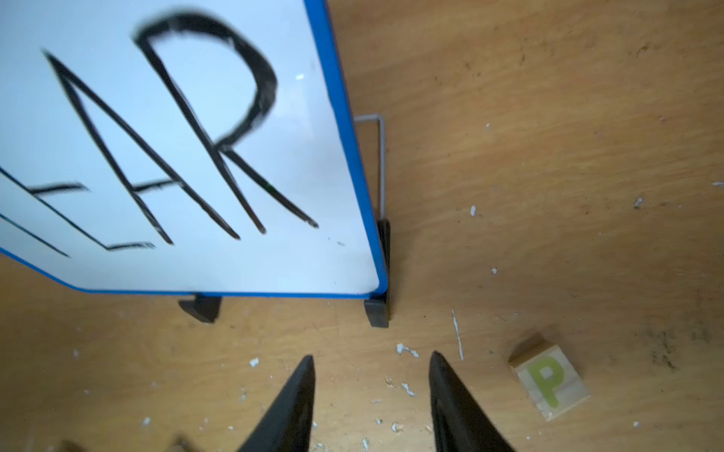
Question: Measuring horizontal pixel position from the image's left edge, is the block at x=546, y=374 farther from that edge than the blue-framed whiteboard reading PEAR at x=182, y=176?
Answer: yes

Question: Suppose the wrist-camera picture is spun 180 degrees. Of the blue-framed whiteboard reading PEAR at x=182, y=176 or the block at x=546, y=374, which ends up closer to the image's top?
Answer: the block

Question: Assuming grippers parked at each side edge of the image and the closer one picks things up, will the right gripper pick up the blue-framed whiteboard reading PEAR at x=182, y=176?
Answer: no

